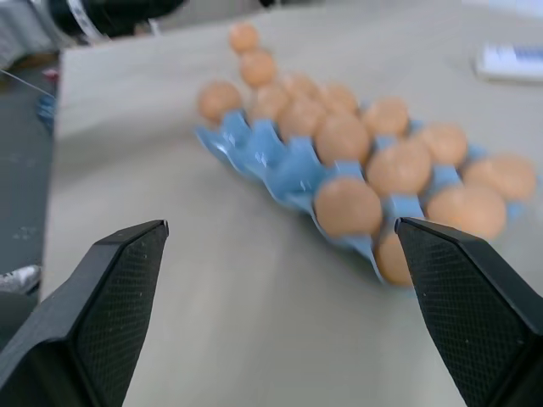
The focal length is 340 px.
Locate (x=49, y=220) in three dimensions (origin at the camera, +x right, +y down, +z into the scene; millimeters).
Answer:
(-186, 15, 284)

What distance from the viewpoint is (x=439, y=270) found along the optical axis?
0.080 m

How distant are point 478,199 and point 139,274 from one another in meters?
0.198

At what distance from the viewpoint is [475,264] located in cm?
6.8

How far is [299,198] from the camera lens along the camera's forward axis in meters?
0.236

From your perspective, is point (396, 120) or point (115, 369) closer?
point (115, 369)

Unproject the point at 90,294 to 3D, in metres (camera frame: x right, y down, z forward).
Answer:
(-0.032, 0.017, 0.061)

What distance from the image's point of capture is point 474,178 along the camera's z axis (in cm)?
22.2

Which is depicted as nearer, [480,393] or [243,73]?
[480,393]

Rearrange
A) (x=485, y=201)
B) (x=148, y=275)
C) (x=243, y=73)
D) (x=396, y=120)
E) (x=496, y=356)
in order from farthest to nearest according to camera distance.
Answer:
(x=243, y=73) → (x=396, y=120) → (x=485, y=201) → (x=148, y=275) → (x=496, y=356)

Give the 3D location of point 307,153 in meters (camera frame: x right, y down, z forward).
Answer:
(0.030, -0.037, 0.245)

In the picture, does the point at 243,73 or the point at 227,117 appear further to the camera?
the point at 243,73

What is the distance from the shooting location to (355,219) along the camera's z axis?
0.676ft

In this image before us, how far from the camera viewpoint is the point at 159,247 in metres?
0.097

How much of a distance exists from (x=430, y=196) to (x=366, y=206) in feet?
0.157

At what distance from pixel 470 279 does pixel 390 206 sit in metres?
0.155

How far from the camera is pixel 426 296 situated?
0.087 metres

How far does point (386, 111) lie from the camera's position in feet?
0.909

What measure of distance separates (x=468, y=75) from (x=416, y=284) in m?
0.440

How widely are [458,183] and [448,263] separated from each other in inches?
6.64

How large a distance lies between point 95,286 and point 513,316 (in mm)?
76

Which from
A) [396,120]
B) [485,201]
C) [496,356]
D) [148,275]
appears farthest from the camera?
[396,120]

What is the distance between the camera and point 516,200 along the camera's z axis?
220 millimetres
